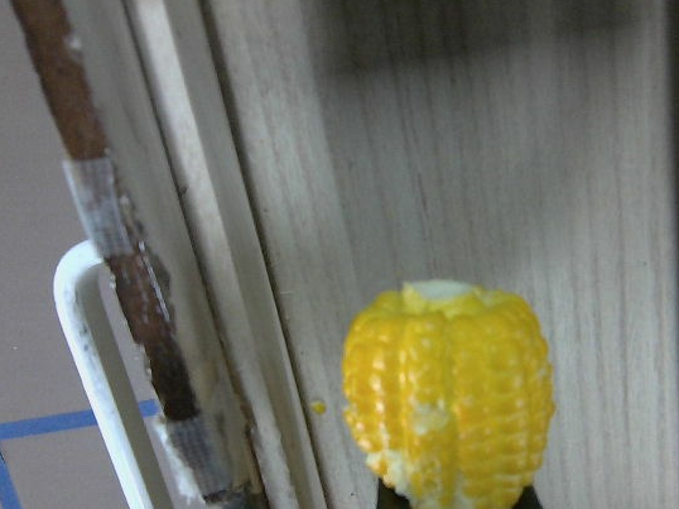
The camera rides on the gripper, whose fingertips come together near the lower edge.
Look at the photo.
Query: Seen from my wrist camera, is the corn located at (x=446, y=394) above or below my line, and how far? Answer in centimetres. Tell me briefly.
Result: Go 3.7 centimetres up.
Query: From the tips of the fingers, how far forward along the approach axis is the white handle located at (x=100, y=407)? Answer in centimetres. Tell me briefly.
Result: Roughly 1.5 centimetres.
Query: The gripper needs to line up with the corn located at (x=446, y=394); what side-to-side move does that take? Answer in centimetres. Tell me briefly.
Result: 0.3 centimetres left or so.
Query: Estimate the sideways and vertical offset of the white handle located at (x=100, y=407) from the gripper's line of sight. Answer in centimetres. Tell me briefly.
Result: I'd say 10.3 centimetres left and 1.8 centimetres up.
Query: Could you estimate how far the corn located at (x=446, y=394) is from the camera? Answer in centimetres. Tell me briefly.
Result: Around 12.5 centimetres.
